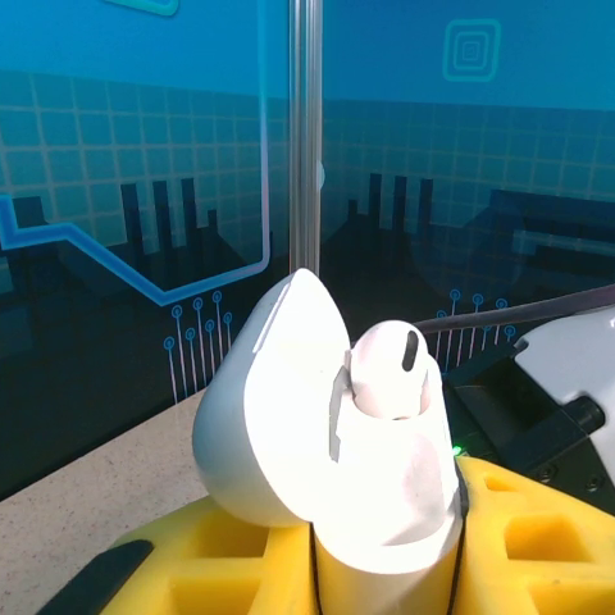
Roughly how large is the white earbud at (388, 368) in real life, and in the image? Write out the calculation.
Physical size ~ 1.9 cm
Edge pixels: (387, 322), (390, 419)
Size in the image = sqrt((390 - 387)**2 + (419 - 322)**2) = 97 px
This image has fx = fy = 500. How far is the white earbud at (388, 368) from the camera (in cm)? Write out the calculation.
Depth = focal length * physical size / size in the image = 500 * 1.9 / 97 = 9.8 cm
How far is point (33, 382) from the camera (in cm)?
51.0
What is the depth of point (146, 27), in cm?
54.8
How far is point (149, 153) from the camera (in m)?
0.581
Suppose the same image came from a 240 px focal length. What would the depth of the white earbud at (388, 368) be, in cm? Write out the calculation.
Depth = focal length * physical size / size in the image = 240 * 1.9 / 97 = 4.7 cm
